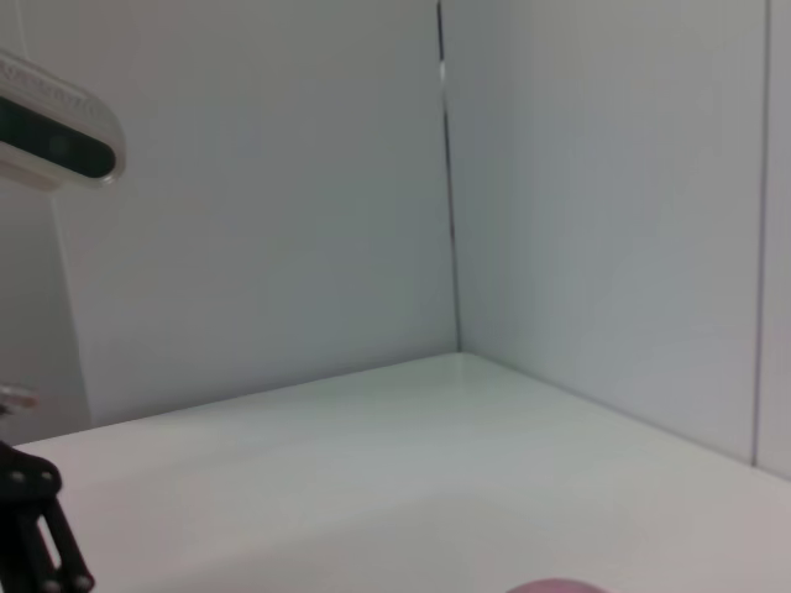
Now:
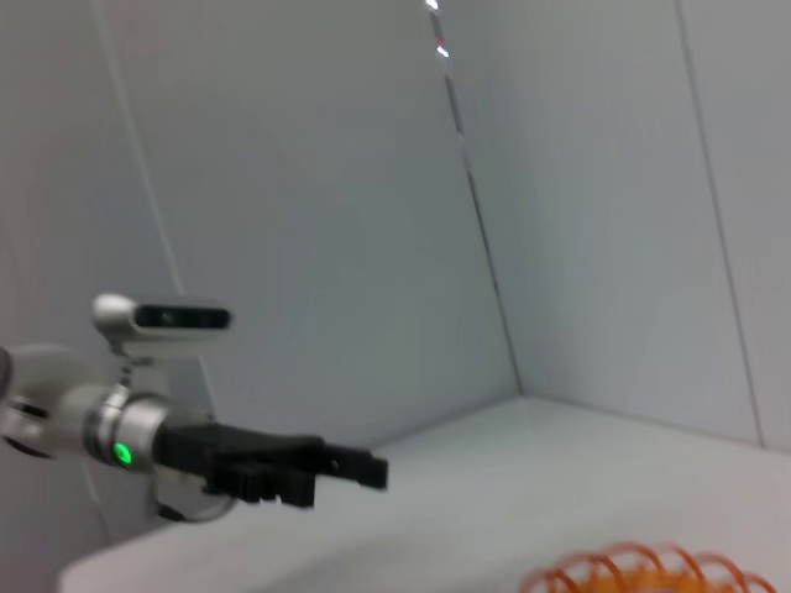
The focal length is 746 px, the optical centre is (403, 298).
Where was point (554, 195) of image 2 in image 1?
[547, 112]
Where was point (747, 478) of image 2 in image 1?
[734, 507]
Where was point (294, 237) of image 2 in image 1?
[214, 109]
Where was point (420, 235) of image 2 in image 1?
[374, 139]
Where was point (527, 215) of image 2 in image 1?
[507, 135]
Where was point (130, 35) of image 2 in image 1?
out of view
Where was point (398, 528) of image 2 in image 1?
[274, 495]
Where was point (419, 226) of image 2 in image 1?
[374, 128]
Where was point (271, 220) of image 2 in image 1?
[186, 80]
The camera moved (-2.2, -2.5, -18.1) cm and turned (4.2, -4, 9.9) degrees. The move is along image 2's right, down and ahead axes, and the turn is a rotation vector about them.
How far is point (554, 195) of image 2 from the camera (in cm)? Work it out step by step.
In image 1: (547, 112)
Lens distortion: small
Without the rotation = (547, 112) rotated by (-4.2, 4, -9.9) degrees = (569, 140)
Parallax in y = 140 − 195 = -55 px
Pixels from centre = 140 − 298 = -158 px
Depth = (focal length × move down − pixels from centre × move ahead) ÷ parallax = (746 × (-2.5) − (-158) × (-18.1)) ÷ (-55) = (-1865 − 2859.8) ÷ (-55) = -4724.8 ÷ (-55) = 85.9 cm
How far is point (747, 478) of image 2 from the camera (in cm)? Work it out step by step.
In image 1: (734, 507)
Lens distortion: small
Without the rotation = (734, 507) rotated by (-4.2, 4, -9.9) degrees = (844, 507)
Parallax in x = 844 − 747 = 97 px
Pixels from centre = 844 − 403 = 441 px
Depth = (focal length × move right − pixels from centre × move ahead) ÷ parallax = (746 × (-2.2) − 441 × (-18.1)) ÷ 97 = (-1641.2 − (-7982.1)) ÷ 97 = 6340.9 ÷ 97 = 65.4 cm
